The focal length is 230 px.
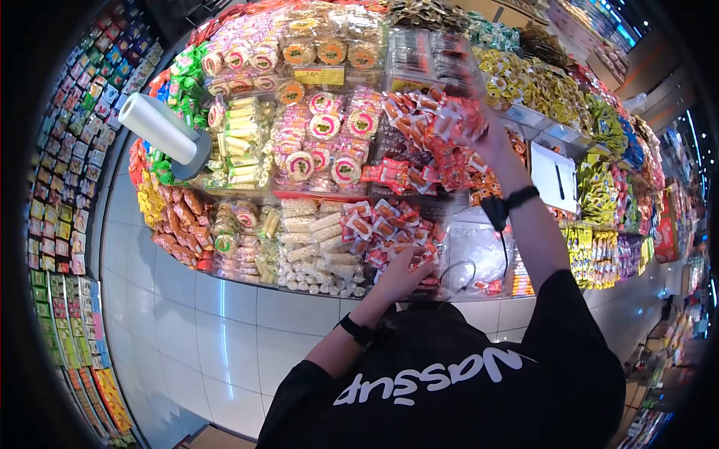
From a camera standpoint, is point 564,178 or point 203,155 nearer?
point 203,155

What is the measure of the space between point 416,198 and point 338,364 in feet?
1.50

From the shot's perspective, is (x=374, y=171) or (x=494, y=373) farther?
(x=374, y=171)

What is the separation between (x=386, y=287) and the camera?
15.00 inches

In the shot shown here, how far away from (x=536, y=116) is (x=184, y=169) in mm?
1142

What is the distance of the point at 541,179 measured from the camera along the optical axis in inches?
26.15

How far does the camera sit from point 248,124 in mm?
541

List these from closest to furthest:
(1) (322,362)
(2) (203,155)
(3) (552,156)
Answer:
(1) (322,362) → (2) (203,155) → (3) (552,156)

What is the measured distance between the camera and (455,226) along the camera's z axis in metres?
0.88

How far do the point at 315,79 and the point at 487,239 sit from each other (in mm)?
821

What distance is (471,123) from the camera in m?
0.45

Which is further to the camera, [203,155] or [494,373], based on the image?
[203,155]

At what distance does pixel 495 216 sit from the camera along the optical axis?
0.38 m

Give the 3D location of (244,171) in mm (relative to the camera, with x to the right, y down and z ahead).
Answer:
(-358, -143, 555)

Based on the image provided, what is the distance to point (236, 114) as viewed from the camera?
20.74 inches

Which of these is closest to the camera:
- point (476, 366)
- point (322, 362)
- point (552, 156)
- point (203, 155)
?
point (476, 366)

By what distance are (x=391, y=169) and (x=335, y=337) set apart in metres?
0.41

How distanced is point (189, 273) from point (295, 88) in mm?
1532

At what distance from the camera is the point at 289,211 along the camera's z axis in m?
0.67

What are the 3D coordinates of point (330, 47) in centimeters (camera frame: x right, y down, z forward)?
(-11.3, -45.4, 46.1)

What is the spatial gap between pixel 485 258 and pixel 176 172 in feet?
3.72

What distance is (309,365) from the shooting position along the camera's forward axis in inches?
13.43

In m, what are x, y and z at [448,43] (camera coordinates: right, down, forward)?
(0.248, -0.598, 0.565)
